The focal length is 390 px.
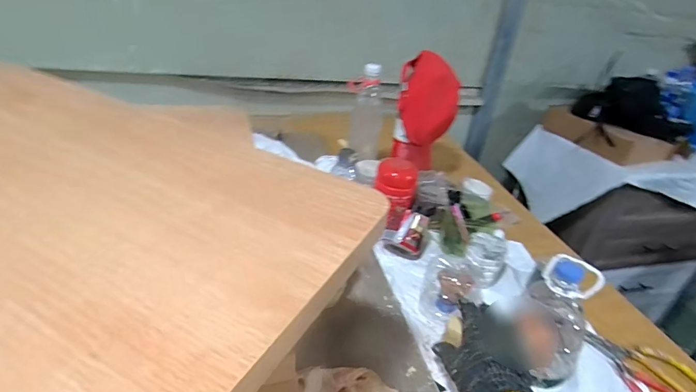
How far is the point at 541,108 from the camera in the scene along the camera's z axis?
1.518 meters

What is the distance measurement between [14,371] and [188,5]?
114.0 centimetres

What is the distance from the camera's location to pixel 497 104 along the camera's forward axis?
4.699ft

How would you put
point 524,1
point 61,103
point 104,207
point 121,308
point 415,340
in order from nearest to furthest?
point 121,308, point 104,207, point 61,103, point 415,340, point 524,1

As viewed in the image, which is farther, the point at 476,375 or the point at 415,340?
the point at 415,340

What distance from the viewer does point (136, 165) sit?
32.9cm

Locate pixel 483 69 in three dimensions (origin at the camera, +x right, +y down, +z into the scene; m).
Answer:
(0.464, -0.436, 1.347)

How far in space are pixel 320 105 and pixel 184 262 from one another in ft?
3.657

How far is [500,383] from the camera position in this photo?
40.3cm

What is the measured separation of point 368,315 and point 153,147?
1.258 ft

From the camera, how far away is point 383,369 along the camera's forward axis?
52.8 cm

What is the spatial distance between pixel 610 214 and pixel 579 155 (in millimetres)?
199

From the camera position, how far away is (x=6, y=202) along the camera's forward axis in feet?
0.883

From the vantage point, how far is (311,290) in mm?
230

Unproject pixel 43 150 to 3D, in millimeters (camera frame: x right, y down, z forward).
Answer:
(-259, -39, 334)

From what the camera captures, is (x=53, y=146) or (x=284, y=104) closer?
(x=53, y=146)

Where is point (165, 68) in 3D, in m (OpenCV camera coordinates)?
(-0.533, -0.372, 1.147)

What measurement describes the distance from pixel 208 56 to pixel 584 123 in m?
1.164

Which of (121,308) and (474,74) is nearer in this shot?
(121,308)

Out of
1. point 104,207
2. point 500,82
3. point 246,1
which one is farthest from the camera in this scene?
point 500,82

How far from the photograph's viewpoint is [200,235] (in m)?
0.261

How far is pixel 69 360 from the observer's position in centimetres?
17.7

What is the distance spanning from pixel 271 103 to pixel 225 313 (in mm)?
1130
